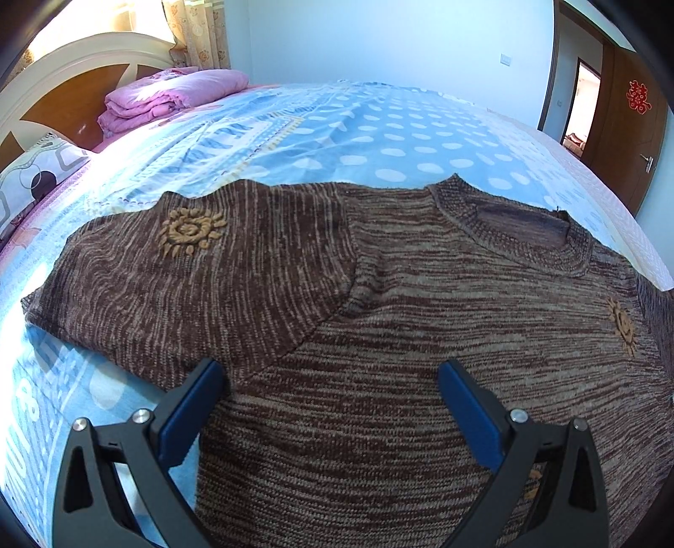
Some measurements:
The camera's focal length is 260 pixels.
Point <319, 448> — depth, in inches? 3.3 in
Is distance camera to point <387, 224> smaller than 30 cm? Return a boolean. True
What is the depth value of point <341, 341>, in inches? 4.5 in
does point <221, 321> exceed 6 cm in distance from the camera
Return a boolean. True
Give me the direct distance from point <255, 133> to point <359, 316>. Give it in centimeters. 33.5 cm
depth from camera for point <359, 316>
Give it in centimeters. 12.4 cm
